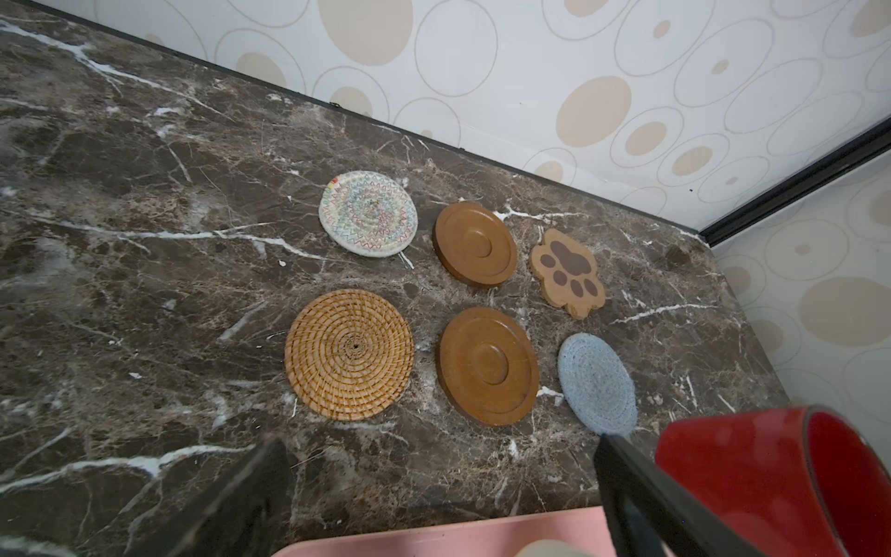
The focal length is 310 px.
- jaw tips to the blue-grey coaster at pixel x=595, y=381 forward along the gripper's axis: 20.1 cm.
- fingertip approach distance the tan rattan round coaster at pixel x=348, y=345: 15.5 cm.
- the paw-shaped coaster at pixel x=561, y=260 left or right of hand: Right.
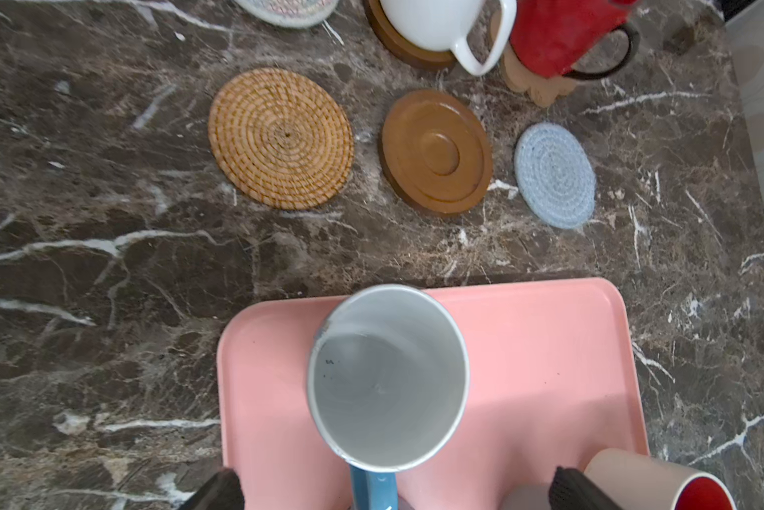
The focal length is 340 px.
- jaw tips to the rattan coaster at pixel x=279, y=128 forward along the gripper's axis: 22.8 cm.
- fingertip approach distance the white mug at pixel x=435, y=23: 28.8 cm.
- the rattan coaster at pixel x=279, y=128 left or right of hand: Left.
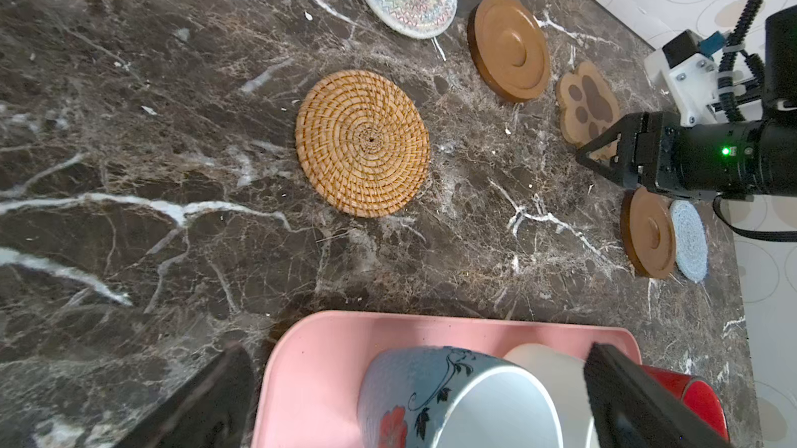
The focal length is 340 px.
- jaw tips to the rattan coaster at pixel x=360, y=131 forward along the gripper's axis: 18.0 cm.
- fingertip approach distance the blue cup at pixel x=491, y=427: 5.0 cm.
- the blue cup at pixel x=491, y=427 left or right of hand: Right.
